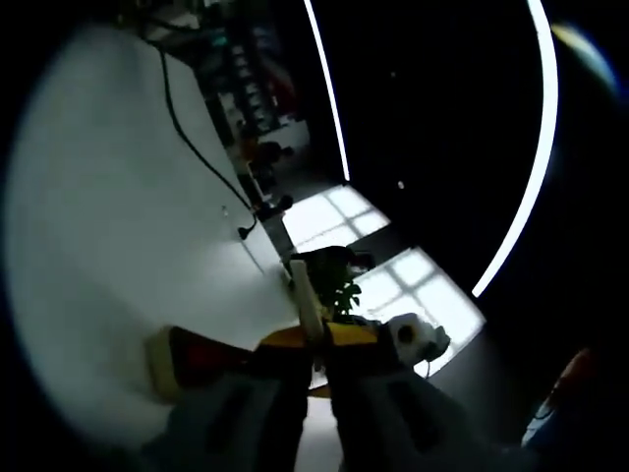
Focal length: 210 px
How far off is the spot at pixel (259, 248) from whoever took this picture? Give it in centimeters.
Approximately 73 cm.
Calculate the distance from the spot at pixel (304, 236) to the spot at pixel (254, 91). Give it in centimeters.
Approximately 346 cm.
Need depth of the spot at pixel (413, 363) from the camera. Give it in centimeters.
Approximately 22 cm.
